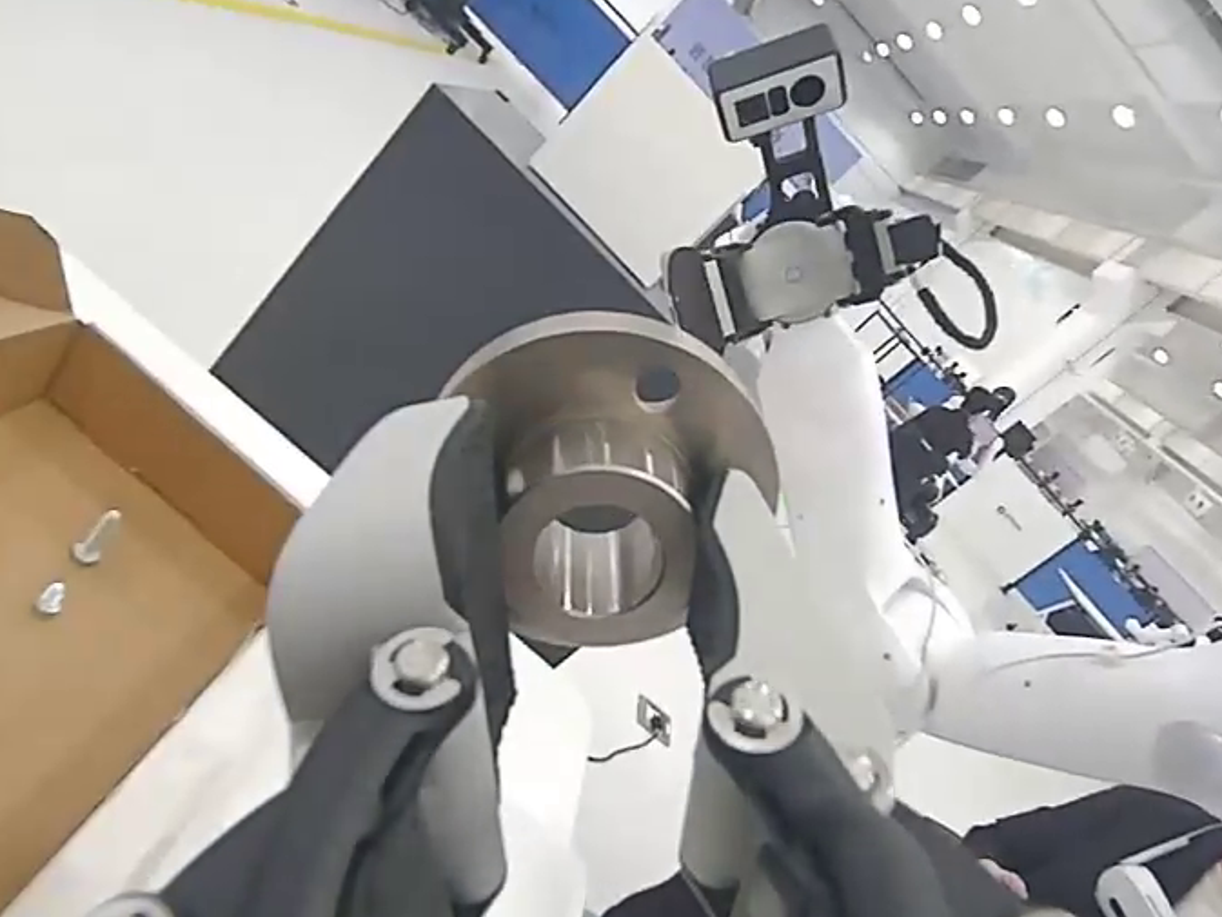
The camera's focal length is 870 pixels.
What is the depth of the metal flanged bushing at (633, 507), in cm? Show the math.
Real span: about 5.1 cm
Edges: (579, 312), (668, 630)
Span in pixels = sqrt((668 - 579)^2 + (630 - 312)^2) = 330 px
Depth = focal length * real span / span in pixels = 870 * 5.1 / 330 = 13.4 cm
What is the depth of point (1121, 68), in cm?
669.3
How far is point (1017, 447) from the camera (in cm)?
648.5
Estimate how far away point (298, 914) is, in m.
0.069
